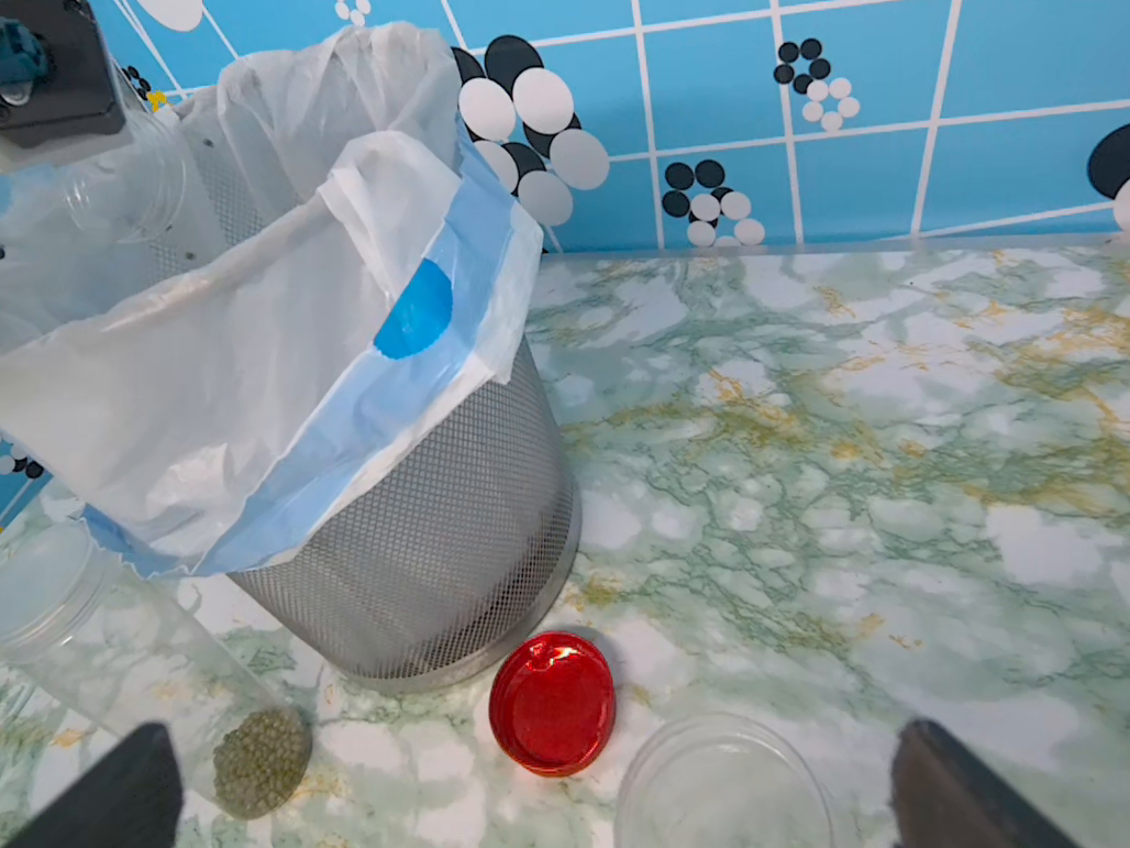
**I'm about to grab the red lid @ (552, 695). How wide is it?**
6.5 centimeters

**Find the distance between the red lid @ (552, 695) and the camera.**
38.0 centimeters

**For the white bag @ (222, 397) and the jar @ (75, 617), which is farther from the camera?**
the jar

